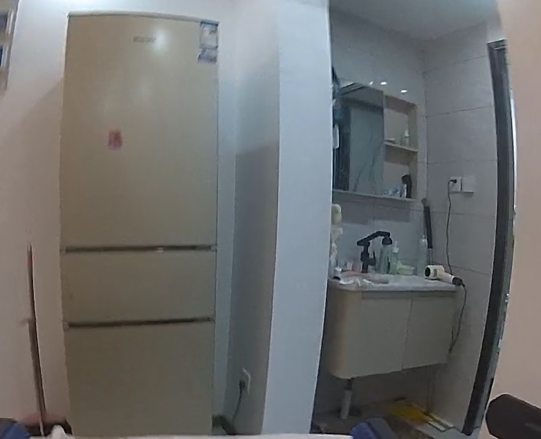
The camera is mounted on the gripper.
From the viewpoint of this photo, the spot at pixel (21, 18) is 1.56 m away.
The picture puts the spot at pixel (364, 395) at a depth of 2.32 m.
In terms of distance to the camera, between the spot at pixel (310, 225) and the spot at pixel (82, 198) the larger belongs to the spot at pixel (310, 225).
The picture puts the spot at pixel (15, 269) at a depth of 1.55 m.
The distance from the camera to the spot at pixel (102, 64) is 1.26 m.
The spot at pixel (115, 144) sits 1.28 m from the camera.
